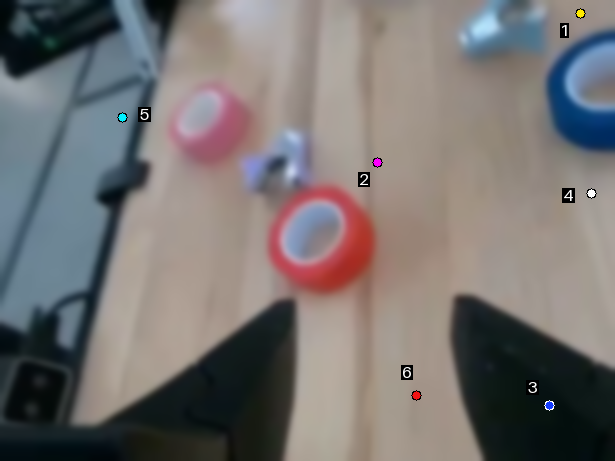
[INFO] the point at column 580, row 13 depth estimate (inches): 12.3
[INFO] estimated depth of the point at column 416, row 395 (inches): 10.3
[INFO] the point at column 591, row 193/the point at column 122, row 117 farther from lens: point at column 122, row 117
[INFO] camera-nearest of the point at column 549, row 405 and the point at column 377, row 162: point at column 549, row 405
